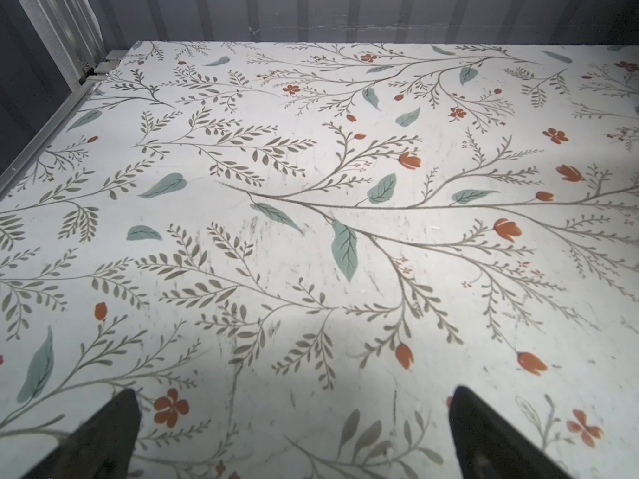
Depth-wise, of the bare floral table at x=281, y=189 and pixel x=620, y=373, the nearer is pixel x=620, y=373.
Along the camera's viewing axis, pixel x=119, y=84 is 27.8 centimetres out.
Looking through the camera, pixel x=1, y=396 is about 13.2 centimetres away.
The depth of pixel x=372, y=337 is 15.6 centimetres.
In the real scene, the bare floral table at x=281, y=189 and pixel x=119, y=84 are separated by 21.0 centimetres, point to point.
